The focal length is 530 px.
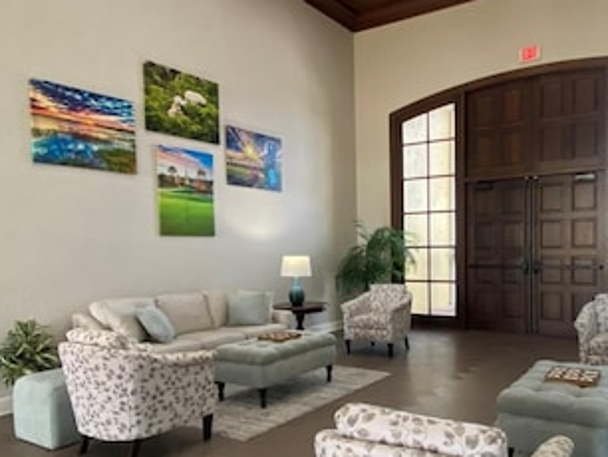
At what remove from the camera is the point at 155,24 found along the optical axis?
6011 millimetres

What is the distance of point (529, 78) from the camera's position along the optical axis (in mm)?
7133

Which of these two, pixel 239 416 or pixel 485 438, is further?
pixel 239 416

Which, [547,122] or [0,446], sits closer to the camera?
[0,446]

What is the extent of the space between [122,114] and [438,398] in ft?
13.3

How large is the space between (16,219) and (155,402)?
2.33 m

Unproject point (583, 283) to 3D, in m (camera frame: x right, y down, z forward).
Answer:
(3.79, 0.73, 6.54)

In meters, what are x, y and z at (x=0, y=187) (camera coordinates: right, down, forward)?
(-2.35, -0.29, 4.69)

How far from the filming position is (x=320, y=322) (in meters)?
7.91

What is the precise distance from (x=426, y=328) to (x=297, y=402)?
163 inches

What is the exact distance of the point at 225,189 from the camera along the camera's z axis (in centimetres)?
664

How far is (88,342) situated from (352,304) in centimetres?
364

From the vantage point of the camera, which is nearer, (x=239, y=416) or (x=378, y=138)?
(x=239, y=416)

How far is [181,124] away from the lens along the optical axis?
20.1 feet

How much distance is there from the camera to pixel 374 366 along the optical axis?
218 inches

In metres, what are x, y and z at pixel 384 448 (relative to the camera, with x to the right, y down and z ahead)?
(0.23, 0.61, 1.39)

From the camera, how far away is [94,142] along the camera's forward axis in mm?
5337

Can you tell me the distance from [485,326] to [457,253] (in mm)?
1200

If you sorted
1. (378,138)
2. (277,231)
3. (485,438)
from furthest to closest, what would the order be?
(378,138) → (277,231) → (485,438)

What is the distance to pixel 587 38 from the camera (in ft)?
21.6

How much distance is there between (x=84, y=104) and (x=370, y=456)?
4775 mm

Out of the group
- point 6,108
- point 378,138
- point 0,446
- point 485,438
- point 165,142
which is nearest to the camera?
point 485,438

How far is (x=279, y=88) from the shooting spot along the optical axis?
7.53m
